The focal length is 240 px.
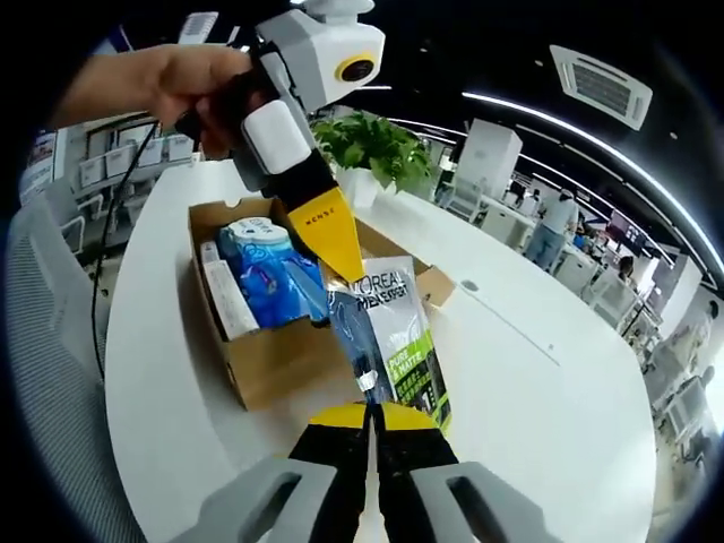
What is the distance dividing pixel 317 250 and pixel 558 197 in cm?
286.3

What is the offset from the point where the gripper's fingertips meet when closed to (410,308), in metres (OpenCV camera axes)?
(0.011, -0.045, 0.012)

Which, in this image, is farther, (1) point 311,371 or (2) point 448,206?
(2) point 448,206

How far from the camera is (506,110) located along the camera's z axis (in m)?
3.125

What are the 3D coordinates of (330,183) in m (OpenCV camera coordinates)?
(-0.018, -0.047, 0.095)

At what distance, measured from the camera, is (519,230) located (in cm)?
273.9

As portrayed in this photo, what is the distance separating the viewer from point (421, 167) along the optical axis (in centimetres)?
62.1

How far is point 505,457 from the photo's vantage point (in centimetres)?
17.4

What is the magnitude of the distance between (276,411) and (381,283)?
14.6cm

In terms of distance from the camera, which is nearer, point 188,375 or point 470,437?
point 188,375

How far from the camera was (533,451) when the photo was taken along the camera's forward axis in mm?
179

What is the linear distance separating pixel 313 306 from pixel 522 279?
0.637m

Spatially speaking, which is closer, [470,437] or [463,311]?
[470,437]

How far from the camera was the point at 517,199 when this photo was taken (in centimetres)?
430.1

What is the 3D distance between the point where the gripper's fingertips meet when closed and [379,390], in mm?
17

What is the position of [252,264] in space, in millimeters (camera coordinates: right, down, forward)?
(-141, -31, 254)

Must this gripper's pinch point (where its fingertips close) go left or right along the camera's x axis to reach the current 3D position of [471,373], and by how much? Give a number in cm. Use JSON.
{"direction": "right", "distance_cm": 11.1}

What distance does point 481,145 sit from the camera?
4.109 m

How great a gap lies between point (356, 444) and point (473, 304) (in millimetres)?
392

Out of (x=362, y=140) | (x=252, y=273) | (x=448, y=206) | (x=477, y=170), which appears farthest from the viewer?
(x=477, y=170)

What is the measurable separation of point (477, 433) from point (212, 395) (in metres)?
0.261

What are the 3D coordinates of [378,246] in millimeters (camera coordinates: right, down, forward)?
(9, -79, 416)

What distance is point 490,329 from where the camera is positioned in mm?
358

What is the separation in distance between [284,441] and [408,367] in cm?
12.3

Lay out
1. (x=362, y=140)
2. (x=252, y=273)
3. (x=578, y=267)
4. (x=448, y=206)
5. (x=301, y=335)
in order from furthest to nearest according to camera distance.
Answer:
1. (x=448, y=206)
2. (x=578, y=267)
3. (x=362, y=140)
4. (x=252, y=273)
5. (x=301, y=335)

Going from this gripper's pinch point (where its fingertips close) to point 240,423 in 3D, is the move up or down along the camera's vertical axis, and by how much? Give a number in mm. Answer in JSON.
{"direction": "down", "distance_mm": 55}

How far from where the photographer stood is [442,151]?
17.010 feet
